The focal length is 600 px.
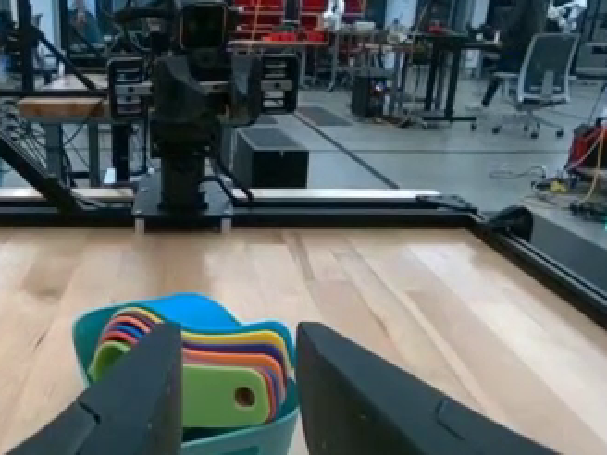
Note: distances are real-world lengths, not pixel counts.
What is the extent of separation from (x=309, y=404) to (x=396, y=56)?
20.252 feet

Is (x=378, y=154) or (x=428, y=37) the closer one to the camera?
(x=378, y=154)

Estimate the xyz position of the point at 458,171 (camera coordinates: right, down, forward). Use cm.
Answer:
(110.0, -41.0, 470.3)

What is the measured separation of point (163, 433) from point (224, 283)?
522 mm

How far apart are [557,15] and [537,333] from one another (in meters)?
5.89

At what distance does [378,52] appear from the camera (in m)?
5.97

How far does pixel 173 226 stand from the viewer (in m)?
0.73

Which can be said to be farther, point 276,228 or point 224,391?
point 276,228

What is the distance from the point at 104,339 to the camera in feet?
1.11

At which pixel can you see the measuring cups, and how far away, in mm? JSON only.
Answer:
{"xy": [195, 361], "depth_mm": 297}

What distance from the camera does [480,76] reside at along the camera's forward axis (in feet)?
21.40

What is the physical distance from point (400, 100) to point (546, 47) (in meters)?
1.31

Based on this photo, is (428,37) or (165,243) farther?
(428,37)

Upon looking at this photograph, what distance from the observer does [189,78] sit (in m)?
0.56

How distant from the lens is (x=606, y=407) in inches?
17.52

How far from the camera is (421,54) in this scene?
234.61 inches

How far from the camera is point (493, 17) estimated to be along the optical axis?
5.82 metres

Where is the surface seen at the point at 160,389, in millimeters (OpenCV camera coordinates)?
(-18, 21, 74)
